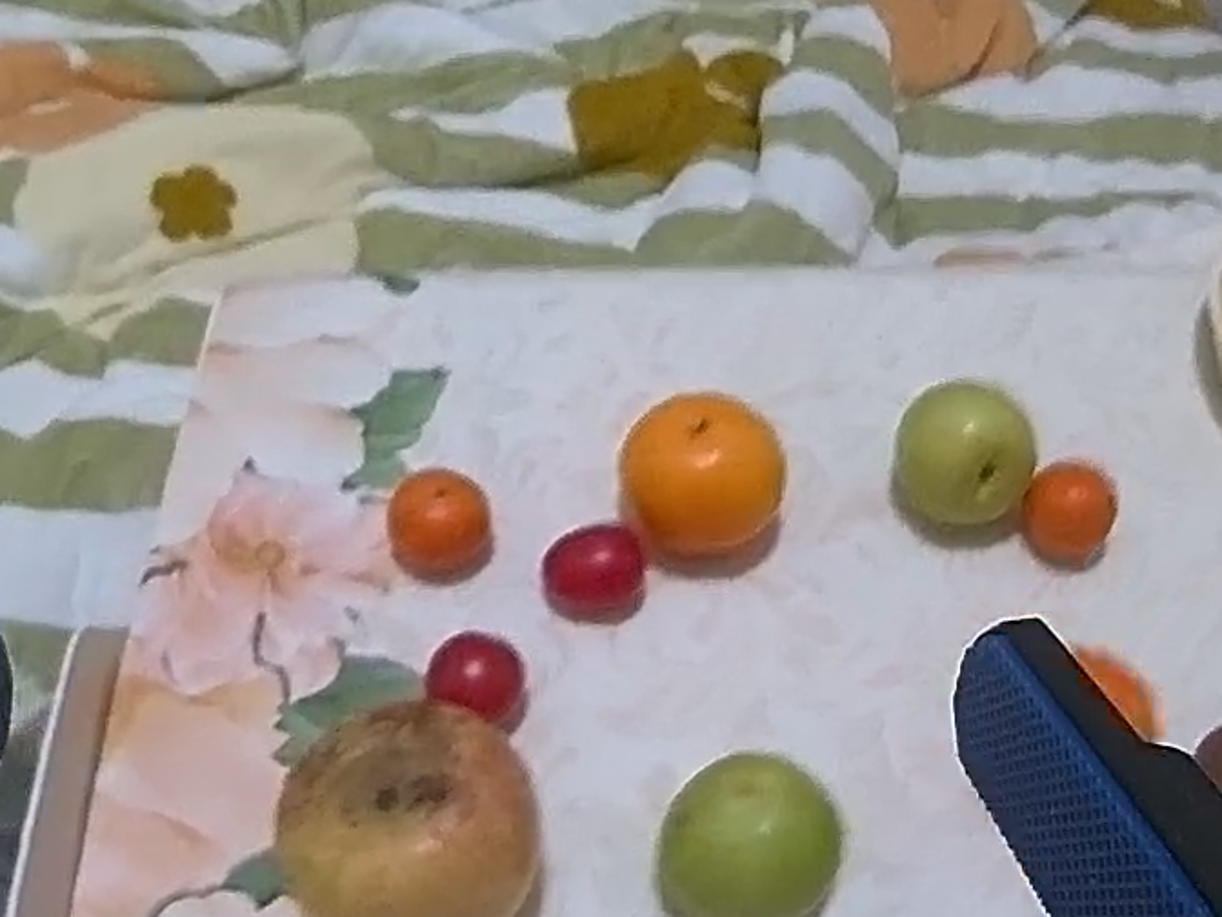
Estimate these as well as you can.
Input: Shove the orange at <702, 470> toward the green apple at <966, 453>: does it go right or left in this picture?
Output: right
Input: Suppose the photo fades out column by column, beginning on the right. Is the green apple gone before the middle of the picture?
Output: yes
